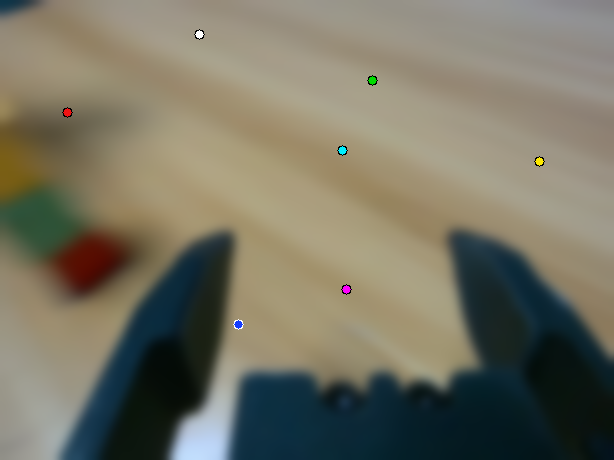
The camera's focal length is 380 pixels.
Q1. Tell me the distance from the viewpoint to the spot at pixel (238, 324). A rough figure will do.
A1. The depth of the spot at pixel (238, 324) is 220 millimetres.

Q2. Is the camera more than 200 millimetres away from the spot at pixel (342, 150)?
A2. yes

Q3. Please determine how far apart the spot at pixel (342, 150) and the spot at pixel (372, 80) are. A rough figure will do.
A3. The distance from the spot at pixel (342, 150) to the spot at pixel (372, 80) is 126 millimetres.

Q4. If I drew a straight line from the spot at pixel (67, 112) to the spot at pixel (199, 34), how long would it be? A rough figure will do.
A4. As the crow flies, the spot at pixel (67, 112) to the spot at pixel (199, 34) is 219 millimetres.

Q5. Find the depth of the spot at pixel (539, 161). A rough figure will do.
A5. The spot at pixel (539, 161) sits 293 millimetres from the camera.

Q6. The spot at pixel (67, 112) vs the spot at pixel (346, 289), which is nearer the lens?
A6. From the camera's viewpoint, the closer of the spot at pixel (67, 112) and the spot at pixel (346, 289) is the spot at pixel (346, 289).

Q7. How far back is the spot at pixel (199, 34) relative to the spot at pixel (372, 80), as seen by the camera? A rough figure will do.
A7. Depth-wise, the spot at pixel (199, 34) exceeds the spot at pixel (372, 80) by 123 millimetres.

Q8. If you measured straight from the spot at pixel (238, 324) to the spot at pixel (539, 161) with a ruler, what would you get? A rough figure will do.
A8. The distance from the spot at pixel (238, 324) to the spot at pixel (539, 161) is 259 millimetres.

